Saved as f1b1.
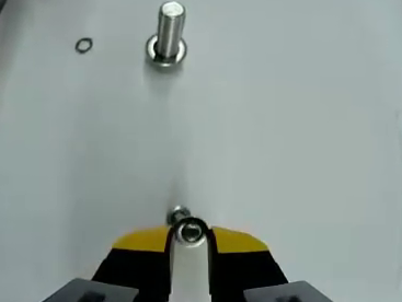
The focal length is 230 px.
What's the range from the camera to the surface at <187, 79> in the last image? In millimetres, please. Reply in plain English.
The camera is 205mm from the surface at <187, 79> in the last image.

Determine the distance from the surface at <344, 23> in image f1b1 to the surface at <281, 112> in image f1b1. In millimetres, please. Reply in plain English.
They're about 230mm apart.

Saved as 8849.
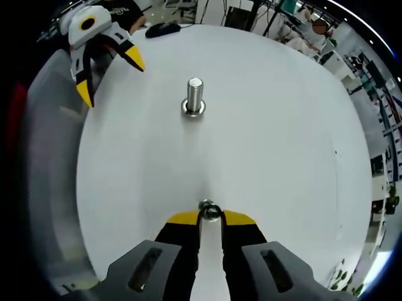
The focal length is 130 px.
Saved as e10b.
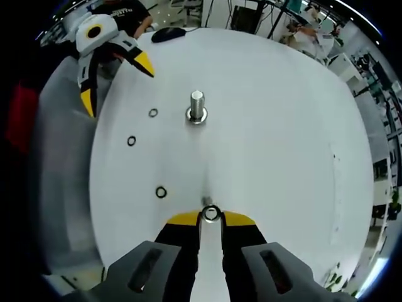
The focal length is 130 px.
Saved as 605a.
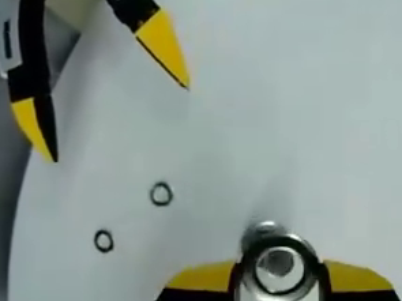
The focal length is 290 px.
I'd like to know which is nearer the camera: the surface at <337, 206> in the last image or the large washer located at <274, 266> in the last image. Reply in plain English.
The closer one is the large washer located at <274, 266> in the last image.

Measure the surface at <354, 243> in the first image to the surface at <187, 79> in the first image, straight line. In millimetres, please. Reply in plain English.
About 269mm, straight-line.

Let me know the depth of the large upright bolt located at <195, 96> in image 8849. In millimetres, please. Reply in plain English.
156mm.

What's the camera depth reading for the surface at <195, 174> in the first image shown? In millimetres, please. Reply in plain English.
Somewhere near 193mm.

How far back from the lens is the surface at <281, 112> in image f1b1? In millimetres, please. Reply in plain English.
It's about 221mm away.

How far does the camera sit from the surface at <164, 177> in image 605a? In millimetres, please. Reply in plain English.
Around 228mm.

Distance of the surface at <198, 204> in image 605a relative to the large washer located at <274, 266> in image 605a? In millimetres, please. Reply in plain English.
It comes to 91mm.

